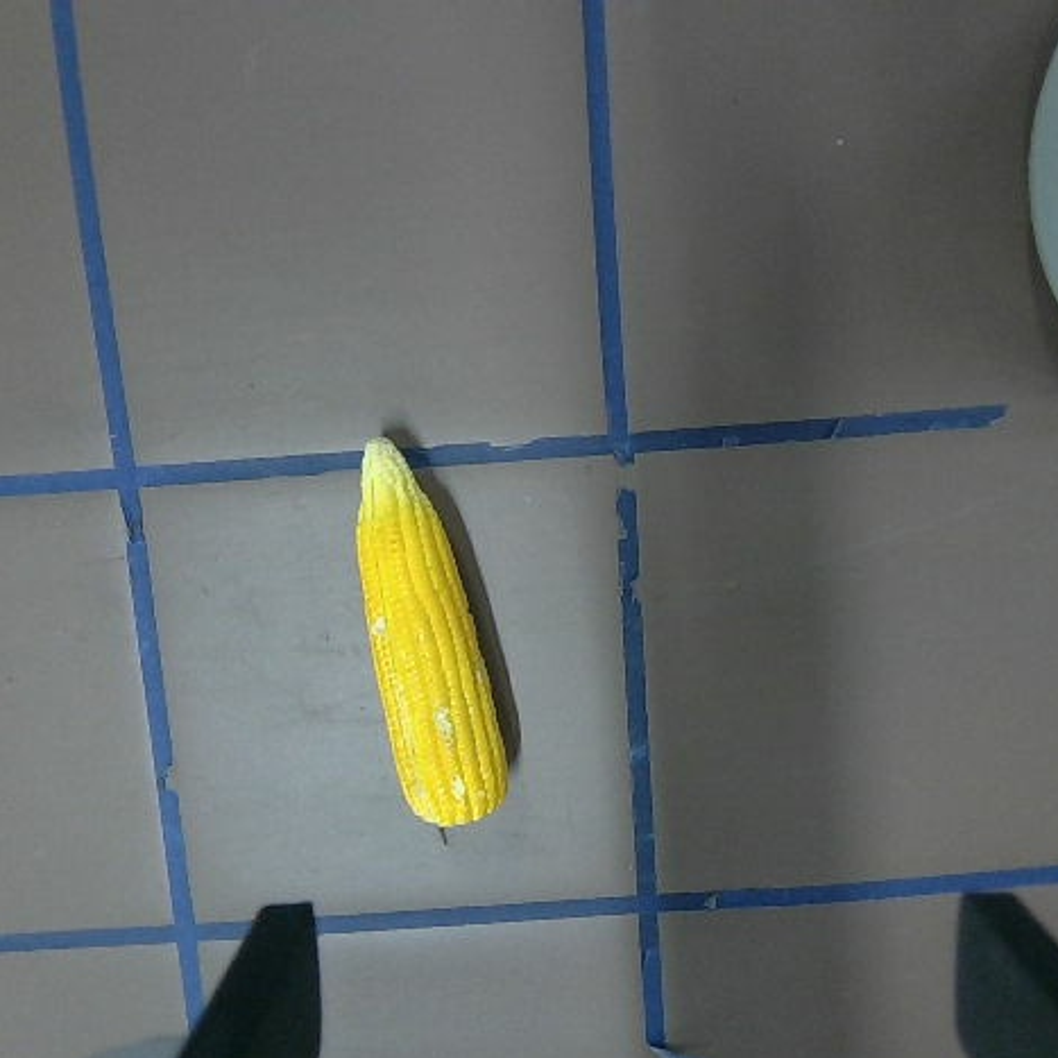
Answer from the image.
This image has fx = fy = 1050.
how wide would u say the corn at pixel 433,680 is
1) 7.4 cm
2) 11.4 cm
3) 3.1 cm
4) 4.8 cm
4
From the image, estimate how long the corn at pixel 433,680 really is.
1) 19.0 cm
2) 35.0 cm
1
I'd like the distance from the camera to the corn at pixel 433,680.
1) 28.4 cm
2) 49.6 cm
2
